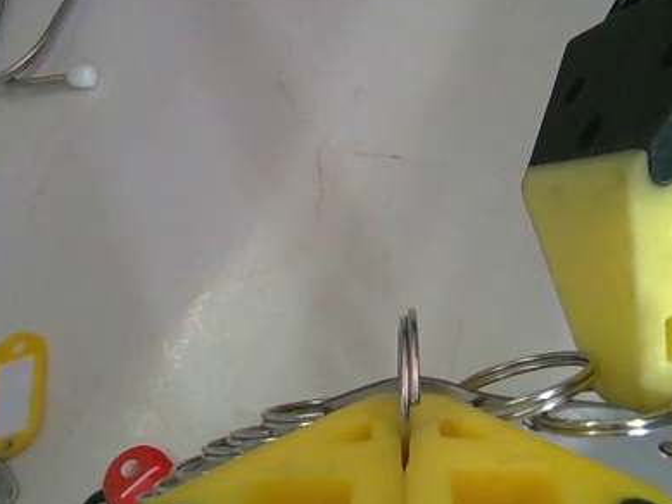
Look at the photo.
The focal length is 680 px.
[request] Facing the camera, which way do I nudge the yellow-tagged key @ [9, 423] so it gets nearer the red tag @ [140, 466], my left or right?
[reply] Left
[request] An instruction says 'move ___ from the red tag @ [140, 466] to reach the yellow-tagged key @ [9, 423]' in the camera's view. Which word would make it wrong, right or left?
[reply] Right
